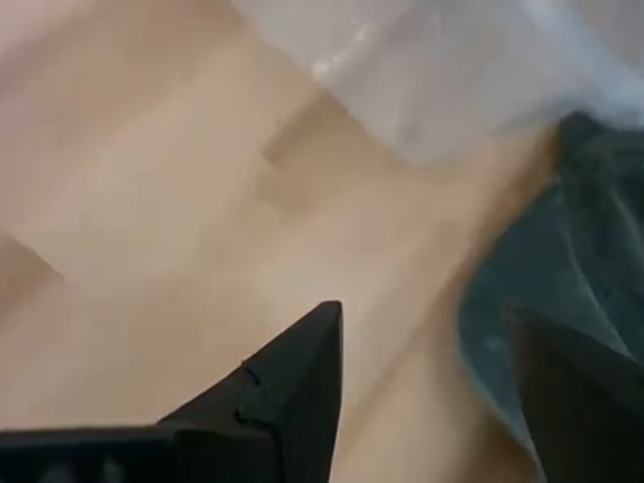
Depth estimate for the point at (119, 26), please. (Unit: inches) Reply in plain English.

Roughly 9.7 inches from the viewpoint.

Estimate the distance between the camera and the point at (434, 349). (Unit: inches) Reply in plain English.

10.5 inches or so.

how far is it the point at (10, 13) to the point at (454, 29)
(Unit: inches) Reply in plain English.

Approximately 8.6 inches.

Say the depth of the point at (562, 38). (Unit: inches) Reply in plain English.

12.3 inches from the camera.

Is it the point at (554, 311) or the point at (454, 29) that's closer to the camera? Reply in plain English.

Closer: the point at (554, 311)

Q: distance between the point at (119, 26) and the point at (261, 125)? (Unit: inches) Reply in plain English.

~3.0 inches

